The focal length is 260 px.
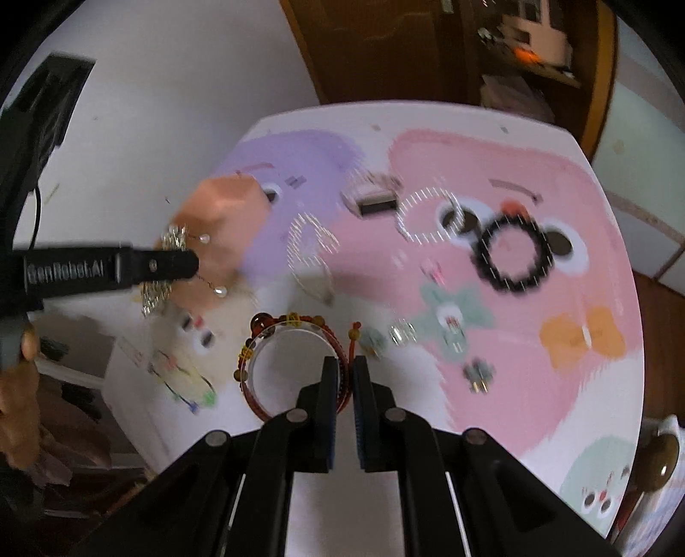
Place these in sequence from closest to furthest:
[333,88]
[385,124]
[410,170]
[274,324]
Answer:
[274,324]
[410,170]
[385,124]
[333,88]

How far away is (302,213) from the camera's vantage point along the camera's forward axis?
0.297 meters

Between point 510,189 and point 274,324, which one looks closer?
point 274,324

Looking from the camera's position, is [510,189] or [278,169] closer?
[510,189]

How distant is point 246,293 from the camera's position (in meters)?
0.263

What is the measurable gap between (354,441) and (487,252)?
0.632 ft

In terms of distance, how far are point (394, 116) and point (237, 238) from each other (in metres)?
0.329

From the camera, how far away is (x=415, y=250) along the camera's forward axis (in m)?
0.237

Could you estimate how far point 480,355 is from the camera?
181mm

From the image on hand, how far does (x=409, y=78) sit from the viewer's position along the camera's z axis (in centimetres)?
98.5

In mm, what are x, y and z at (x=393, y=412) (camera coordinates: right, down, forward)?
(16, 38, 79)

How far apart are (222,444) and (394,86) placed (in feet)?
5.160

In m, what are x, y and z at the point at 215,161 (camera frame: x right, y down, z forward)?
(-0.488, -0.511, 0.822)

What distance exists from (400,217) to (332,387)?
0.688ft

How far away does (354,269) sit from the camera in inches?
9.58

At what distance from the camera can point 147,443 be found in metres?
0.208

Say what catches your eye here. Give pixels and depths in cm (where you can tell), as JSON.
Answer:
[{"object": "comb", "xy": [174, 240], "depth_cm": 16.6}, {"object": "red beaded bracelet", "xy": [291, 321]}, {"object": "tray", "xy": [218, 210], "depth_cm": 34.6}]

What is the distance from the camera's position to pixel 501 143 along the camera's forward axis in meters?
0.286
